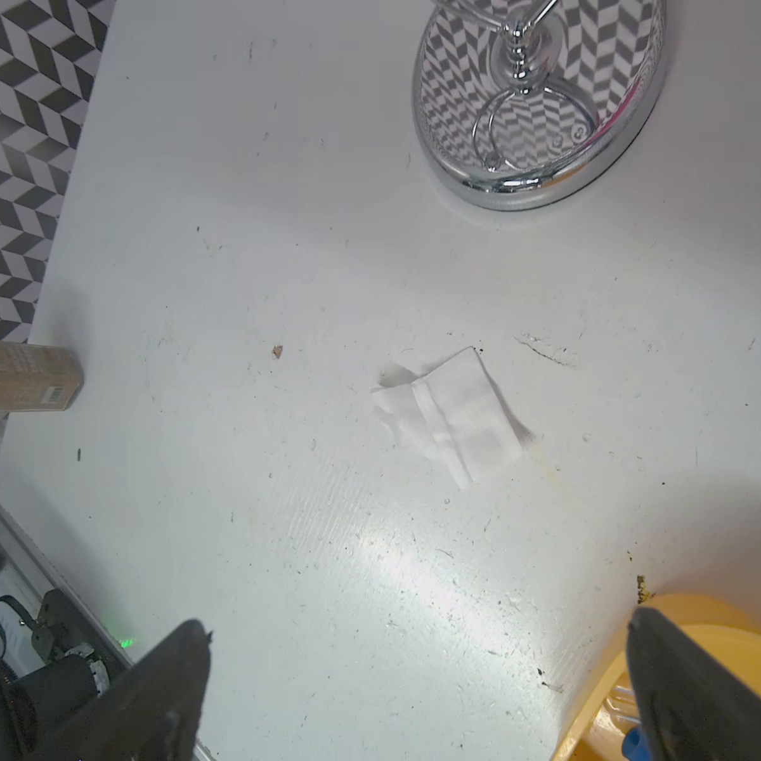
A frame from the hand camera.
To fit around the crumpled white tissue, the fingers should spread 68 millimeters.
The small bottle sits 396 millimeters from the camera.
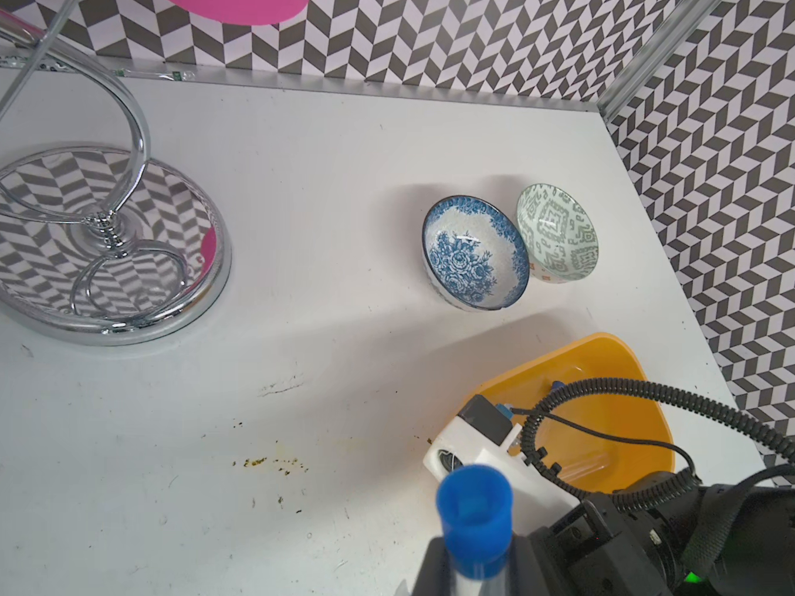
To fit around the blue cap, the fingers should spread 15 millimeters.
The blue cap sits 81 millimeters from the camera.
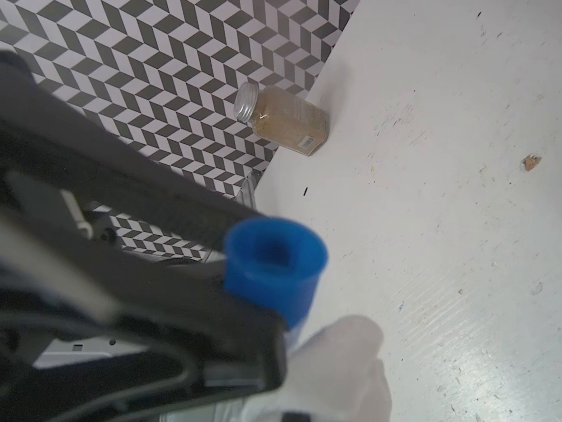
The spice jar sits 387 millimeters from the camera.
